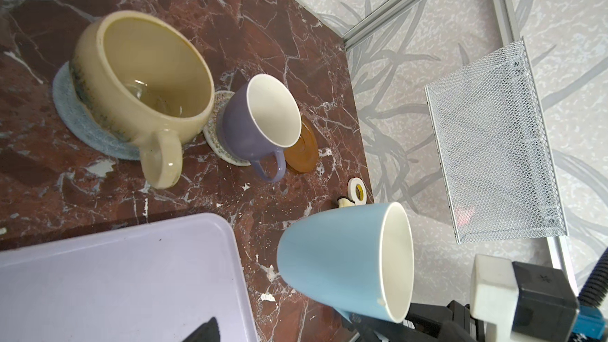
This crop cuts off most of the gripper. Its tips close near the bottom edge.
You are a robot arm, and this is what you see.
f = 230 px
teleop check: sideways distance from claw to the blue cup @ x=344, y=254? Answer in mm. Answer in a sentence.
Measured sideways from the fingers, the position of the blue cup @ x=344, y=254 is 13 mm to the right.

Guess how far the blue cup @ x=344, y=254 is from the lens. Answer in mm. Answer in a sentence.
The distance between the lens and the blue cup @ x=344, y=254 is 164 mm.

